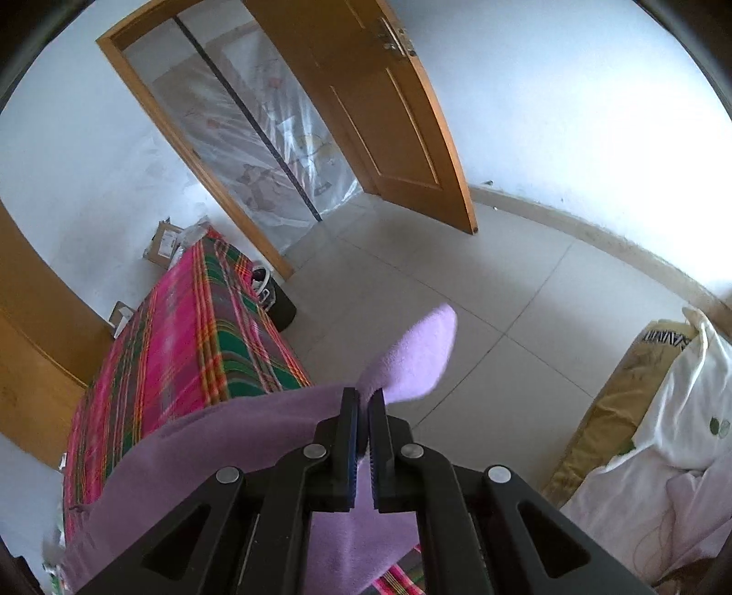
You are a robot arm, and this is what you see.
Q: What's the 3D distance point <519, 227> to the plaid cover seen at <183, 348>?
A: About 129.7 cm
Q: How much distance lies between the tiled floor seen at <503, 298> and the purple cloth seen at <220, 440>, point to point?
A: About 100.5 cm
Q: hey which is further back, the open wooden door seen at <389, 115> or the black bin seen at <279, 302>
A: The black bin
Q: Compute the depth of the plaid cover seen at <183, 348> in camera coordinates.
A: About 26.4 cm
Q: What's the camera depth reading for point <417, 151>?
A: About 104.9 cm
